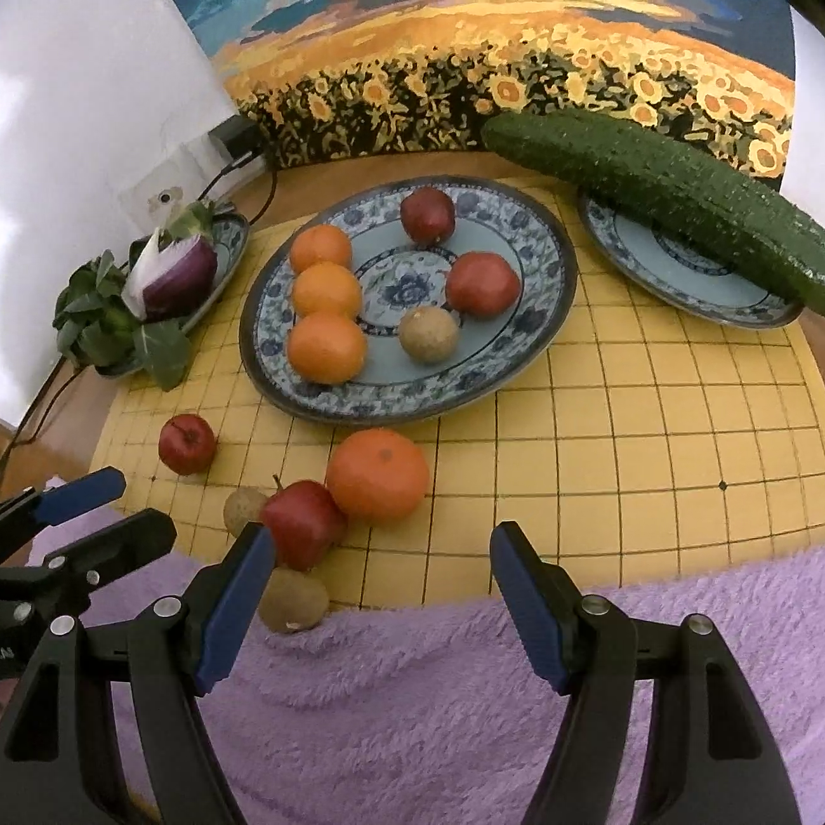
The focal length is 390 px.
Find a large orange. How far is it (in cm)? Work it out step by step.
Pixel: (377, 474)
Opposite edges: (343, 441), (412, 511)
Size in pixels = √((412 − 343)² + (511 − 441)²) = 98 px
True size ≈ 3.3 cm
Depth = focal length × true size / size in pixels = 390 × 3.3 / 98 = 13.1 cm
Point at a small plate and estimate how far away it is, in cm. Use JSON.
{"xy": [402, 276], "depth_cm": 19.6}
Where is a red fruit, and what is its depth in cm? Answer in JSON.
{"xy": [187, 442], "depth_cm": 16.9}
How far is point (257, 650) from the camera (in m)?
0.13
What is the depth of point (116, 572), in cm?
10.2
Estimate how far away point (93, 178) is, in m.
0.26
